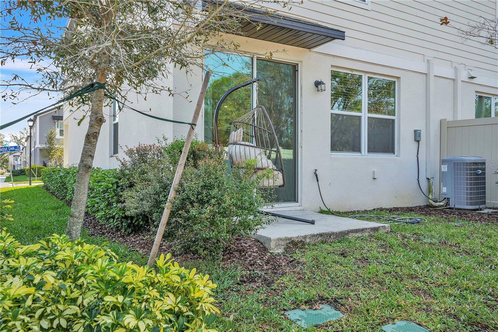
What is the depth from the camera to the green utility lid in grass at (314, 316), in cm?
218.6
